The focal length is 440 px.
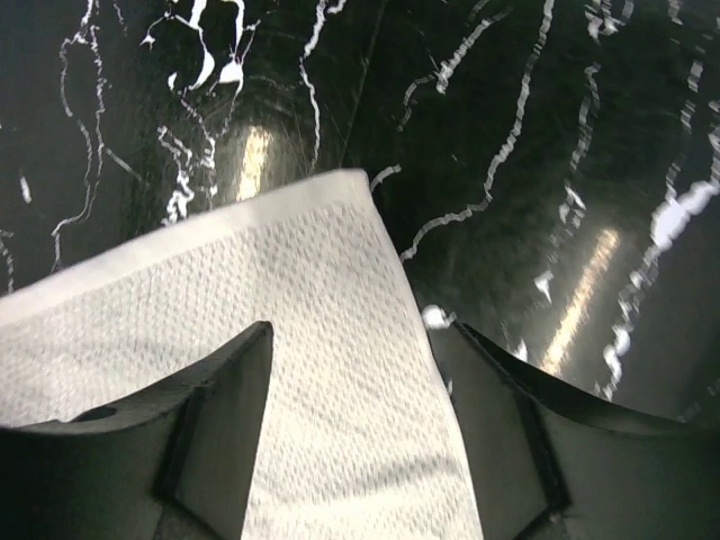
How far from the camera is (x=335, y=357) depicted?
19.8 centimetres

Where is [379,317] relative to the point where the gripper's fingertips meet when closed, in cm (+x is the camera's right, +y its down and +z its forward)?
(0.8, -0.1, 4.1)

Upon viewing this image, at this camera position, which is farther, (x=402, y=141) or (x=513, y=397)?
(x=402, y=141)

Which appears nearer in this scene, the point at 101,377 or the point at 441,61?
the point at 441,61

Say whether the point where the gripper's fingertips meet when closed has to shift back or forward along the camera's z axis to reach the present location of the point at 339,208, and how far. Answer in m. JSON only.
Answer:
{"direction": "forward", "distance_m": 0.027}

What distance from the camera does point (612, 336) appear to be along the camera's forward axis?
0.18 meters

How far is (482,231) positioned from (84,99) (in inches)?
6.56

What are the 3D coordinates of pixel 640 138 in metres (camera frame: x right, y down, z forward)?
(0.099, -0.049, 0.156)

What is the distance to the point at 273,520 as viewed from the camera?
0.768ft

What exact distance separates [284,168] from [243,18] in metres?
0.06

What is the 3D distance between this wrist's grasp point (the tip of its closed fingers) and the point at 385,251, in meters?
0.04

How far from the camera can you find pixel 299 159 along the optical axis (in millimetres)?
172

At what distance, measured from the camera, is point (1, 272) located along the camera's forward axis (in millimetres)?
205

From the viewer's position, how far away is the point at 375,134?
0.545 ft

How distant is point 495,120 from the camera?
16.0 centimetres

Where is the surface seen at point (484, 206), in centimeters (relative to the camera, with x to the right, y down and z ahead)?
(4.6, -2.6, 17.0)

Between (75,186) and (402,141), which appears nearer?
(402,141)

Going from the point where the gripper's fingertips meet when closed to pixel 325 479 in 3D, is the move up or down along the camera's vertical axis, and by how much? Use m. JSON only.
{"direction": "down", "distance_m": 0.084}

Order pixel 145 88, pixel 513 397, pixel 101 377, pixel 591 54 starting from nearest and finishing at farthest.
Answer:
1. pixel 513 397
2. pixel 591 54
3. pixel 145 88
4. pixel 101 377

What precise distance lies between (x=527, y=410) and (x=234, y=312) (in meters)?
0.15

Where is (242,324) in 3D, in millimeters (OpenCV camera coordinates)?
(-55, 22, 198)

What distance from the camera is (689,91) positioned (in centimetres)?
15.0

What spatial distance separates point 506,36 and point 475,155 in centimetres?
4.1

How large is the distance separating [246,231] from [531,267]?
0.12m

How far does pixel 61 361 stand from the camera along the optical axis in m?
0.21

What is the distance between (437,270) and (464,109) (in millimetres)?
62

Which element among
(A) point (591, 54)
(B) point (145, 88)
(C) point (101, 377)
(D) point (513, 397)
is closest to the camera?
(D) point (513, 397)
